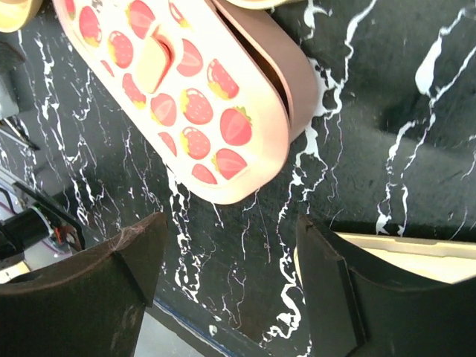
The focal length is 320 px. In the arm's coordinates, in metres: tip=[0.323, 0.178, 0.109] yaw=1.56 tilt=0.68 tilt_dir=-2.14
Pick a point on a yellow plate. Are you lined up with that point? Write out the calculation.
Yellow plate: at (5, 15)
Spot straight below the gripper: (313, 147)
Offset right in the picture ≈ -0.325 m
Offset up in the picture ≈ 0.071 m
Picture right, in the arm's axes = (cos(yaw), sin(yaw)) = (cos(1.56), sin(1.56)) = (0.011, 1.000)
Picture up, in the arm's axes = (-sin(yaw), cos(yaw)) = (-1.000, 0.011)
Move = offset right · picture right + offset up · picture up = -0.325 · (0.011, 1.000) + 0.071 · (-1.000, 0.011) = (-0.075, -0.324) m
Target = tip + move = (0.323, 0.178) + (-0.075, -0.324) = (0.248, -0.146) m
Distance to move = √((-0.075)² + (-0.324)²) = 0.333 m
Lined up (within 0.02 m)? 0.333 ≥ 0.02, so no
